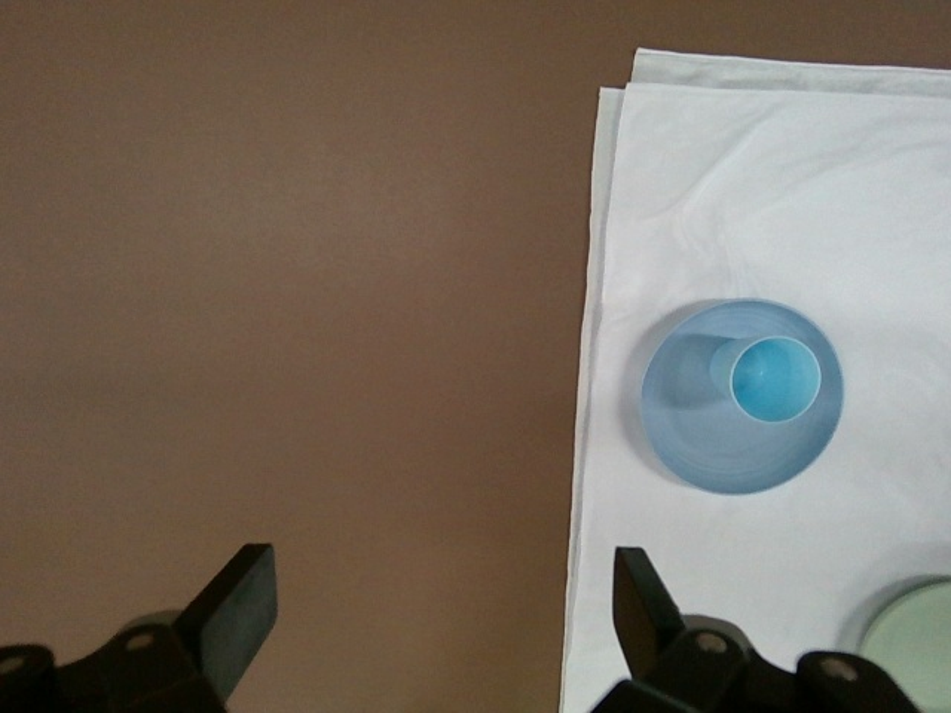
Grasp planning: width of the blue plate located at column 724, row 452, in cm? 19.9 cm
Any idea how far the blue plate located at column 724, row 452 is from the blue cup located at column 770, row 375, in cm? I'd say 9.1 cm.
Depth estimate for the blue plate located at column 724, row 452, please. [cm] About 58.7 cm from the camera.
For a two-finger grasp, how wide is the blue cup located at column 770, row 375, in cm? Around 9.7 cm, I'd say.
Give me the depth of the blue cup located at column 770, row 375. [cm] Estimated at 55.7 cm.
